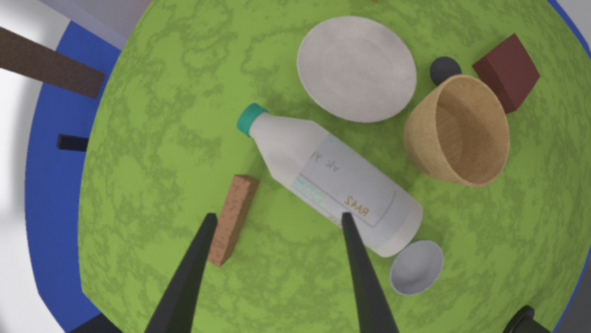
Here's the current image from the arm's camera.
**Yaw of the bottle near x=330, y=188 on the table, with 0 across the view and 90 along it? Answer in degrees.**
roughly 37°

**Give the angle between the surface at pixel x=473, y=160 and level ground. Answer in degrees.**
roughly 84°

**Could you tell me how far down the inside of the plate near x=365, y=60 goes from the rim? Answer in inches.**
roughly 0.4 inches

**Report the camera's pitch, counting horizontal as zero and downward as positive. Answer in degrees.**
roughly 85°

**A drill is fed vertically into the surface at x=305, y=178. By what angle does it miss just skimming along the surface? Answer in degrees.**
roughly 65°

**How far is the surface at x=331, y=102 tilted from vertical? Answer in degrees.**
roughly 65°

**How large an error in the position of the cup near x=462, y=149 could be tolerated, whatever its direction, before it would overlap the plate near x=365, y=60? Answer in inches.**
roughly 0.4 inches

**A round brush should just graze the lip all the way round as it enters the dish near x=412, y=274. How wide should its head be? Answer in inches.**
roughly 2.5 inches

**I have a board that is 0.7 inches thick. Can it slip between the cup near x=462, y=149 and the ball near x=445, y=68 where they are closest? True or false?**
false

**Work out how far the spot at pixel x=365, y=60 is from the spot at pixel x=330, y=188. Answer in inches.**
roughly 6.1 inches

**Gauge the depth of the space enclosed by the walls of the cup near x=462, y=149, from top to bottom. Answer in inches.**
roughly 2.8 inches

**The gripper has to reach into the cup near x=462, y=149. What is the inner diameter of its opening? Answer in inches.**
roughly 3.6 inches

